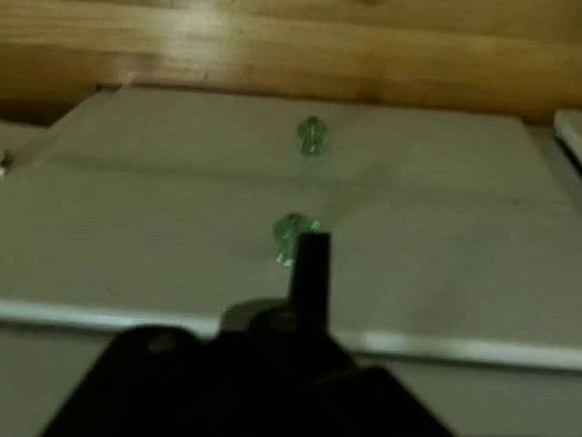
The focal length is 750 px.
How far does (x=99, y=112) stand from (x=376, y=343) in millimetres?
467

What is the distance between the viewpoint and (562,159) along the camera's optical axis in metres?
0.745

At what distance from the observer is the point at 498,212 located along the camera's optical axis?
58.8 centimetres

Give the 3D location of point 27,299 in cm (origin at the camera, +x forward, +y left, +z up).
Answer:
(43.6, 14.9, -4.5)

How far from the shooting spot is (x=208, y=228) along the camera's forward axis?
0.531 metres

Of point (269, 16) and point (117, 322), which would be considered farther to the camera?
point (269, 16)

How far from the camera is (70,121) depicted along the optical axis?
0.751 meters

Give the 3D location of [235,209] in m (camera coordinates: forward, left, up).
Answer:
(0.563, 0.041, 0.007)

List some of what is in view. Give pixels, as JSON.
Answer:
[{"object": "green glass knob", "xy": [291, 227]}]

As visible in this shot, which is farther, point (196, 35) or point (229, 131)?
point (196, 35)

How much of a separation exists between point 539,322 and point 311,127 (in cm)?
32.1

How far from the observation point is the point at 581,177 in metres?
0.715

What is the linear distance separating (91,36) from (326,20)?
27.4cm

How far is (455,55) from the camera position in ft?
2.785

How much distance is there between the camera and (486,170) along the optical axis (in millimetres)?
677

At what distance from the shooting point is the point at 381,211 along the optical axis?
0.574 metres

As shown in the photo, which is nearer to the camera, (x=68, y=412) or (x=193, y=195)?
(x=68, y=412)

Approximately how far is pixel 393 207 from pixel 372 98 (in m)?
0.324
